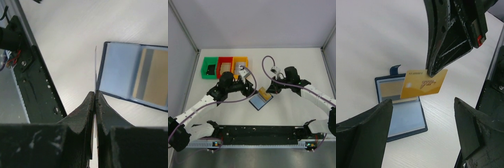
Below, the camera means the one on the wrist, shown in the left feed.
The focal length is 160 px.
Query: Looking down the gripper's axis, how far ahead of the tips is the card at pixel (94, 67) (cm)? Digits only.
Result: 14.2
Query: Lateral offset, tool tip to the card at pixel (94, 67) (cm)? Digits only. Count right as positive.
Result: -0.5
